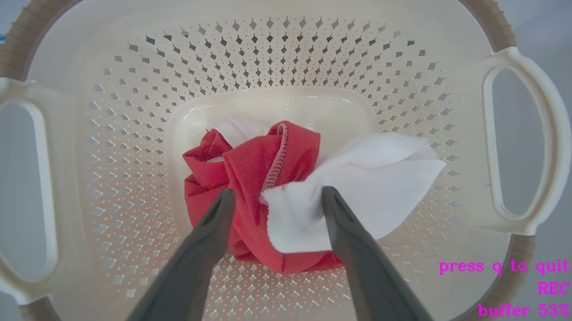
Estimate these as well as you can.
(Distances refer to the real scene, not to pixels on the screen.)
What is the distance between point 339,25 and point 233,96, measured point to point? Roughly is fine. Approximately 0.12 m
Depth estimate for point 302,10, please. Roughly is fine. Approximately 0.17 m
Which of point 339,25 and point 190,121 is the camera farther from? Point 190,121
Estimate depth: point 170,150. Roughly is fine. Approximately 0.23 m
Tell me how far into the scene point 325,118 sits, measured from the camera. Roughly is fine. Approximately 0.24 m
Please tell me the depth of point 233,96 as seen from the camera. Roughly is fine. Approximately 0.24 m
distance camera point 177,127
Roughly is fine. Approximately 0.23 m
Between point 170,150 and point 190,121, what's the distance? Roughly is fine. Approximately 0.04 m
